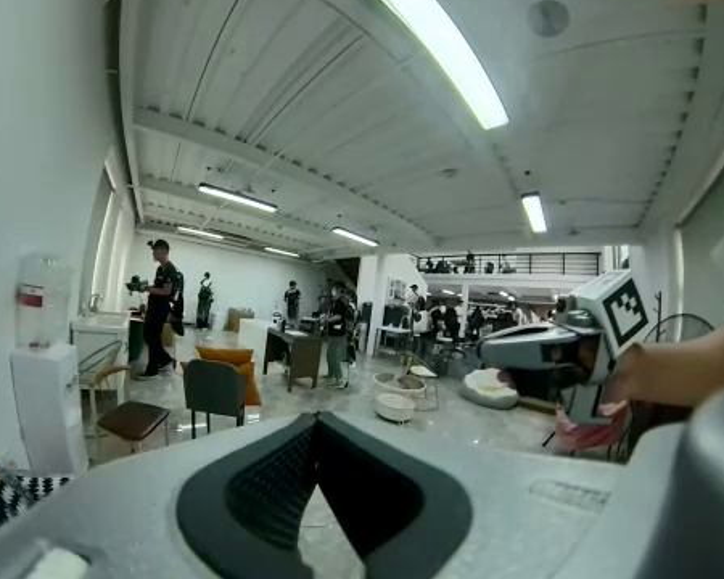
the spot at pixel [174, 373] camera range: 255 centimetres
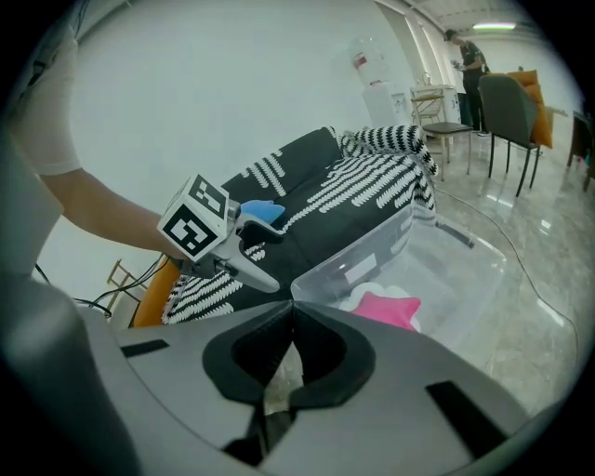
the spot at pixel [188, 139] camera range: 66 centimetres
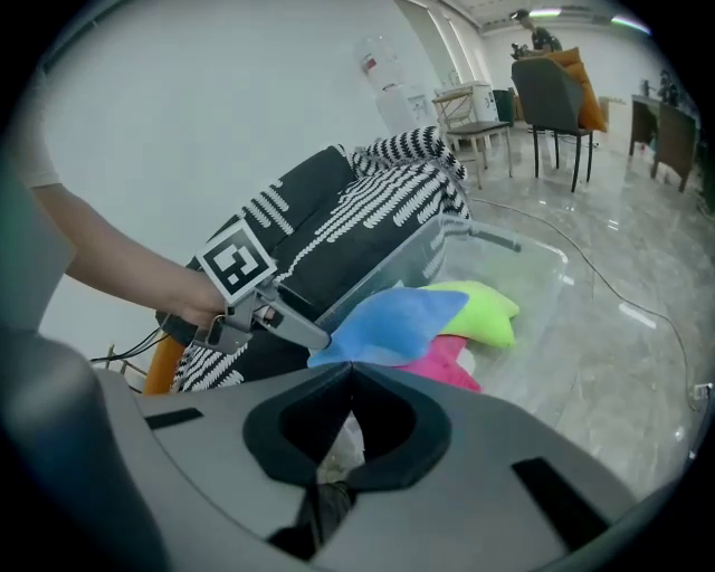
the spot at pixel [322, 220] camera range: 75 centimetres
